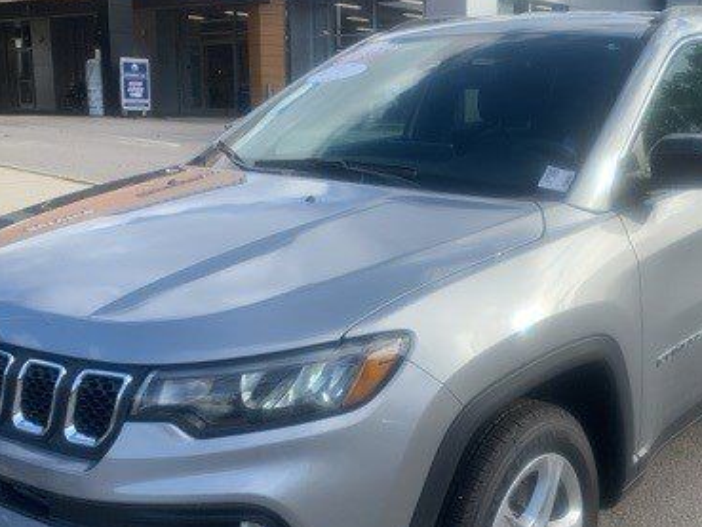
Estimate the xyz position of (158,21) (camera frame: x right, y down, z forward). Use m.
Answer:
(-6.71, -8.51, 35.81)

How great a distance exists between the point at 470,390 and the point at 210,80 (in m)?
34.6

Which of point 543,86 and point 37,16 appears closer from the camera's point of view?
point 543,86

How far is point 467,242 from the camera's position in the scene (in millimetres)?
2463

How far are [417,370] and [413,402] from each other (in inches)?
2.8

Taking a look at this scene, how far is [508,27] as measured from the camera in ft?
12.1

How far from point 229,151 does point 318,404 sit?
6.68ft

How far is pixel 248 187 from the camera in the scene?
3205 millimetres

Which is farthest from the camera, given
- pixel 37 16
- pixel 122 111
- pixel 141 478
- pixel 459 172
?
pixel 37 16

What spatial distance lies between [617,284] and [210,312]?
1.21m

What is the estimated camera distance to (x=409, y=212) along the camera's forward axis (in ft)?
8.95

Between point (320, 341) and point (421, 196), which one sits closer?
point (320, 341)

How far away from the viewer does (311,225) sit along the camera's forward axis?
104 inches

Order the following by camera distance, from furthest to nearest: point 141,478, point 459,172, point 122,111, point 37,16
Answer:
point 37,16
point 122,111
point 459,172
point 141,478

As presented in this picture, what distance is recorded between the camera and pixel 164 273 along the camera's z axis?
93.1 inches

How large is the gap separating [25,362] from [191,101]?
3482 cm

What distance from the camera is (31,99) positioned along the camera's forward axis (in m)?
38.8

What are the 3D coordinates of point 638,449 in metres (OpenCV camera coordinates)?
(0.88, 0.57, 2.89)

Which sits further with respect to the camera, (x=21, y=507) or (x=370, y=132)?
(x=370, y=132)

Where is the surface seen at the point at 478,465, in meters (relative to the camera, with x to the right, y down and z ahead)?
(0.30, 0.48, 2.29)

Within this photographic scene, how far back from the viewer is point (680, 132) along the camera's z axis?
10.8 ft

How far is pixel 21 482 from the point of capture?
82.2 inches

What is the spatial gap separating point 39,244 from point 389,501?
1.26 m
